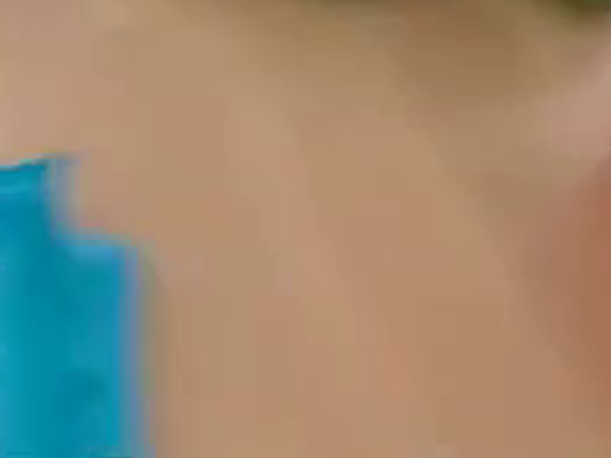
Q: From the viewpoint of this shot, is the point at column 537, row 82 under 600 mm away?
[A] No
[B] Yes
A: B
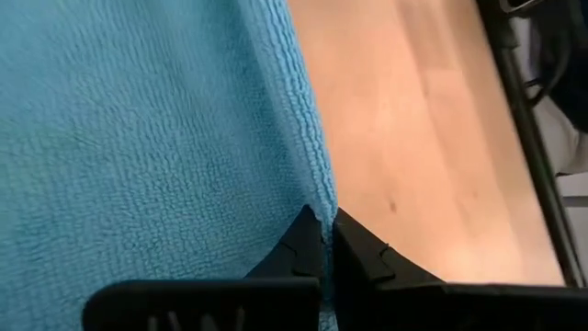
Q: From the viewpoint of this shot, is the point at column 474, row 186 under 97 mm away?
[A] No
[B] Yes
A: A
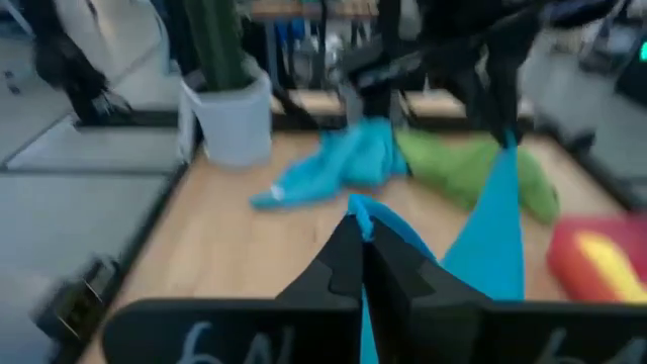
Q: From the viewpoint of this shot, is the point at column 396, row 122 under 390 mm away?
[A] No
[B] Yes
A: A
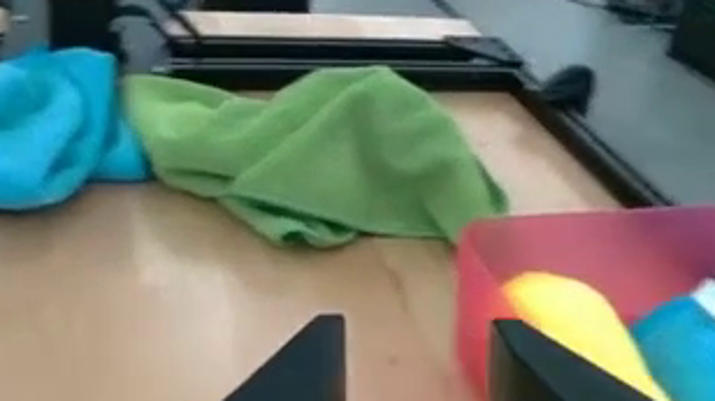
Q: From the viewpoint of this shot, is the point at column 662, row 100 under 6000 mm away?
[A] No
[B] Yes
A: B
